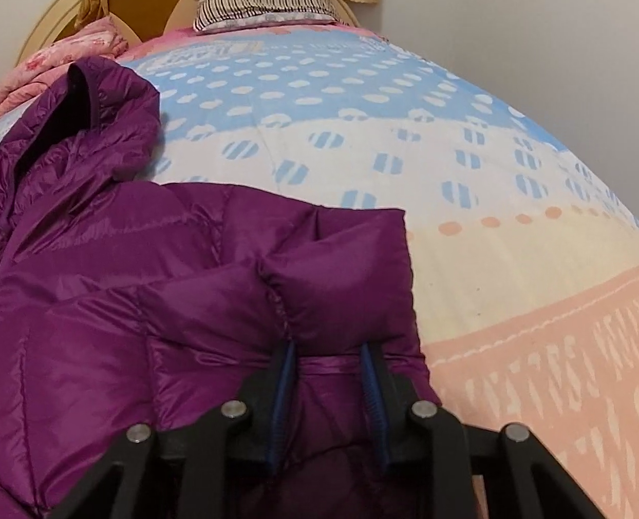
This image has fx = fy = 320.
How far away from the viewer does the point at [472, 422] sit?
95 mm

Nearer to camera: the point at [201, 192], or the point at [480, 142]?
the point at [201, 192]

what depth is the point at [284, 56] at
446 mm

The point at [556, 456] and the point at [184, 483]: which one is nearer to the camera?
the point at [184, 483]

